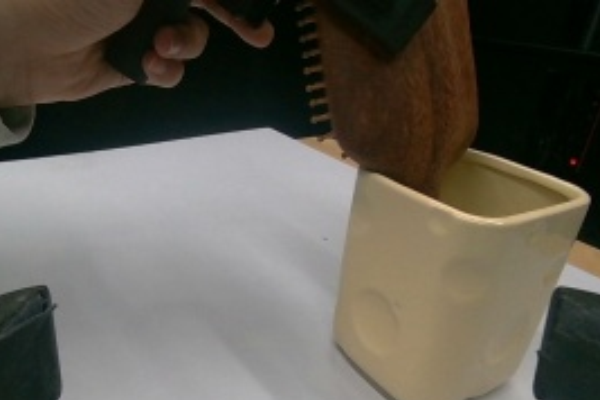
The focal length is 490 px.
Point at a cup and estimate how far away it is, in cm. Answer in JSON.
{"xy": [457, 255], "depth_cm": 19.1}
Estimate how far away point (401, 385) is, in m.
0.234
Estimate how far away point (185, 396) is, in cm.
24.7
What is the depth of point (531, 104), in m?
1.440
